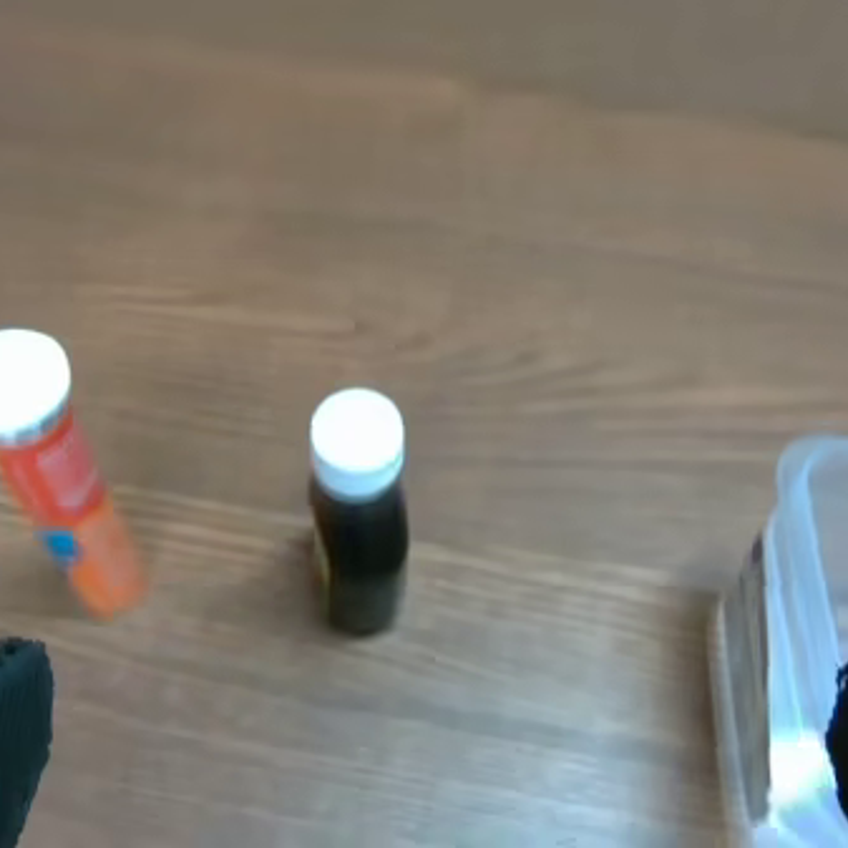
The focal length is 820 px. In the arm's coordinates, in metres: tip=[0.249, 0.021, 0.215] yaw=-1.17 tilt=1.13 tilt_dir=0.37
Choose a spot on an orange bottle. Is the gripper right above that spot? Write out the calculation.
Orange bottle: pixel (8, 373)
Where the gripper would land: below the picture
Offset right in the picture ≈ -0.115 m
Offset up in the picture ≈ 0.116 m
Picture right, in the arm's axes = (cos(yaw), sin(yaw)) = (cos(-1.17), sin(-1.17)) = (0.390, -0.921)
Picture up, in the arm's axes = (-sin(yaw), cos(yaw)) = (0.921, 0.390)
Move = offset right × picture right + offset up × picture up = -0.115 × (0.390, -0.921) + 0.116 × (0.921, 0.390) = (0.062, 0.151) m
Goal = tip + move = (0.249, 0.021) + (0.062, 0.151) = (0.311, 0.172) m
Length of the move = √(0.062² + 0.151²) = 0.163 m
Lined up (within 0.02 m)? 0.163 ≥ 0.02, so no
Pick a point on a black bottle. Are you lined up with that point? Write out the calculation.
Black bottle: pixel (361, 509)
Where the gripper would land: below the picture
Offset right in the picture ≈ -0.013 m
Offset up in the picture ≈ 0.103 m
Picture right, in the arm's axes = (cos(yaw), sin(yaw)) = (cos(-1.17), sin(-1.17)) = (0.390, -0.921)
Picture up, in the arm's axes = (-sin(yaw), cos(yaw)) = (0.921, 0.390)
Move = offset right × picture right + offset up × picture up = -0.013 × (0.390, -0.921) + 0.103 × (0.921, 0.390) = (0.090, 0.052) m
Goal = tip + move = (0.249, 0.021) + (0.090, 0.052) = (0.339, 0.073) m
Length of the move = √(0.090² + 0.052²) = 0.104 m
Lined up (within 0.02 m)? 0.104 ≥ 0.02, so no
